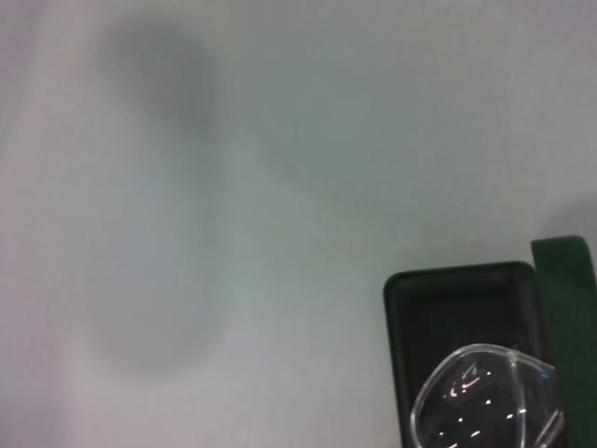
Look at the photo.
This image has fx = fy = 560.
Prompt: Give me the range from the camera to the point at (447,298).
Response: The picture puts the point at (447,298) at a depth of 9.7 inches.

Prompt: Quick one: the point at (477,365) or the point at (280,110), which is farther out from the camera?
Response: As for the point at (280,110) and the point at (477,365), the farther away is the point at (280,110).

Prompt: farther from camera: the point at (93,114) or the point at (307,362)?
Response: Comparing the point at (93,114) with the point at (307,362), the object at greater depth is the point at (93,114).

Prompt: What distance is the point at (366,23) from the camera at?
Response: In this image, the depth of the point at (366,23) is roughly 11.3 inches.

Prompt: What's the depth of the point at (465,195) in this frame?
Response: The distance from the camera to the point at (465,195) is 10.3 inches.

